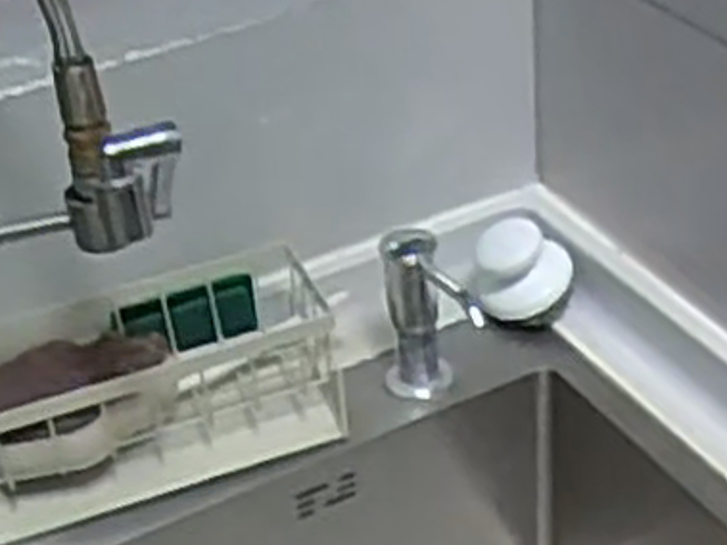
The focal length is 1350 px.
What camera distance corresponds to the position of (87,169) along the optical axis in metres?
0.64

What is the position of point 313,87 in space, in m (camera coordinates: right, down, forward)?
(-0.033, -0.125, 0.944)

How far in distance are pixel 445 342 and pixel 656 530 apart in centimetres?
23.8

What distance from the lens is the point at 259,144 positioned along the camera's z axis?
982mm

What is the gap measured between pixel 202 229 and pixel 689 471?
0.42m

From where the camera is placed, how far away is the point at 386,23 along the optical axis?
907 mm

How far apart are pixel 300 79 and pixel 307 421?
23.4cm

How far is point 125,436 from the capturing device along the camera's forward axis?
0.81 meters

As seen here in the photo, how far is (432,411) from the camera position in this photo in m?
0.89

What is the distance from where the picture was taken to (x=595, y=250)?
0.94m

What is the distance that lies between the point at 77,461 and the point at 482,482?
0.970 ft

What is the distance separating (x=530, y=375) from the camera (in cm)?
90.7

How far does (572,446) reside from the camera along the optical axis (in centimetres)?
96.1

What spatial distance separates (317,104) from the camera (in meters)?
0.96

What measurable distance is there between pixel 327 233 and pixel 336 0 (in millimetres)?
260

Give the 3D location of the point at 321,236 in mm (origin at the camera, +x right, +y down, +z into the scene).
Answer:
(-33, -27, 1095)

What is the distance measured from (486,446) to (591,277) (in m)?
0.14

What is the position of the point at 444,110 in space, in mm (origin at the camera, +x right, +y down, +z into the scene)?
(60, -119, 1018)
